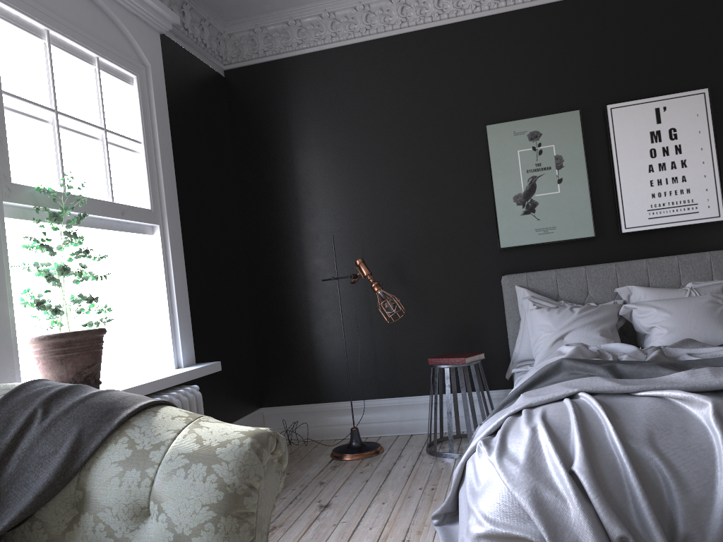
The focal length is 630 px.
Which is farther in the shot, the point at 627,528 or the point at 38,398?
the point at 627,528

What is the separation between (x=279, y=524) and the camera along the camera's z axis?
3630mm

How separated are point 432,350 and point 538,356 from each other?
1.16 metres

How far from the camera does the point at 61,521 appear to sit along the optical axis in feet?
5.26

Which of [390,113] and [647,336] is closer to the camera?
[647,336]

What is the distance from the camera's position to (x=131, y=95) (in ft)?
13.7

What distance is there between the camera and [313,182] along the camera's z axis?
5.72m

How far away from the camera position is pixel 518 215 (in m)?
5.27

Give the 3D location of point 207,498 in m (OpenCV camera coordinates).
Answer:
(-0.37, 0.52, 1.52)

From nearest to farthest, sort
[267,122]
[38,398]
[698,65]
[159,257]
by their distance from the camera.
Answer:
[38,398] < [159,257] < [698,65] < [267,122]

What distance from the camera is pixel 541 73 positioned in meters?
5.26

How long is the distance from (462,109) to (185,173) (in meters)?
2.40

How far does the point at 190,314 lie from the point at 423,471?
2076 mm

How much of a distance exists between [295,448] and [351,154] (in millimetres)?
2655

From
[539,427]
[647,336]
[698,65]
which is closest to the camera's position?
[539,427]

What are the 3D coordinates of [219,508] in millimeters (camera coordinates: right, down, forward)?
(-345, 545, 1517)

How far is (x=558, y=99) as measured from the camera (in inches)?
206

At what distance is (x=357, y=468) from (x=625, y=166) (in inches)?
126

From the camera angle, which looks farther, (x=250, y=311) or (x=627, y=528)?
(x=250, y=311)

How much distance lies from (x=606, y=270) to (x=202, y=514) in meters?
4.26

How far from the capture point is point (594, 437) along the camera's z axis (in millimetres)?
2649

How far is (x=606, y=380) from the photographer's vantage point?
9.97 feet

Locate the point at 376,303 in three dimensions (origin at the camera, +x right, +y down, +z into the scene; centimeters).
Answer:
(14, 18, 560)
